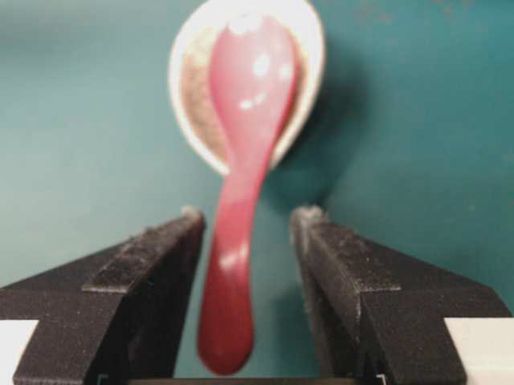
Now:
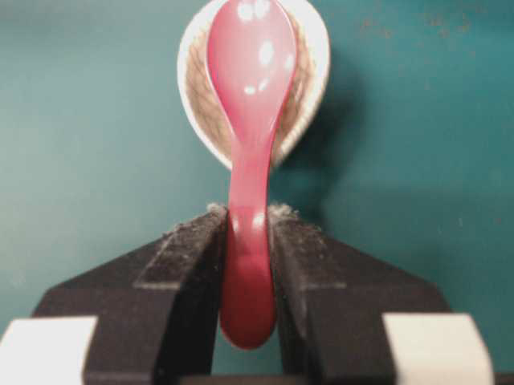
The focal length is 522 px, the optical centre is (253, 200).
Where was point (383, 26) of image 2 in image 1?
[382, 10]
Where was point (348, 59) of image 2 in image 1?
[347, 48]
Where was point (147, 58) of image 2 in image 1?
[144, 62]
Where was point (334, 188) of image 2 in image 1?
[336, 183]
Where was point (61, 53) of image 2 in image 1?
[61, 63]
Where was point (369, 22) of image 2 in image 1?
[367, 7]
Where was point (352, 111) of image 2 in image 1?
[352, 101]
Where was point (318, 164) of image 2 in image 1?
[318, 159]
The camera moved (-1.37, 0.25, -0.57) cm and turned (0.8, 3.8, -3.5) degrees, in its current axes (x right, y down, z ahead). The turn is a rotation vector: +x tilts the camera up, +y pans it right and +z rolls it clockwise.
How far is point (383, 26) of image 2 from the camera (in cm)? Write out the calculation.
In image 1: (382, 10)
Lens distortion: small
Corrected for the turn = (382, 10) rotated by (-0.8, -3.8, 3.5) degrees = (356, 28)
Disparity in x = 356 - 383 = -27 px
Pixels from centre = 356 - 253 = 103 px
Depth = (focal length * move right - pixels from centre * move ahead) / disparity = (522 * (-1.37) - 103 * (-0.57)) / (-27) = (-715.14 - (-58.71)) / (-27) = -656.43 / (-27) = 24.3 cm
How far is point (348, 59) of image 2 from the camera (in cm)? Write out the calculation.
In image 1: (347, 48)
Lens distortion: small
Corrected for the turn = (347, 48) rotated by (-0.8, -3.8, 3.5) degrees = (320, 62)
Disparity in x = 320 - 348 = -28 px
Pixels from centre = 320 - 253 = 67 px
Depth = (focal length * move right - pixels from centre * move ahead) / disparity = (522 * (-1.37) - 67 * (-0.57)) / (-28) = (-715.14 - (-38.19)) / (-28) = -676.95 / (-28) = 24.2 cm
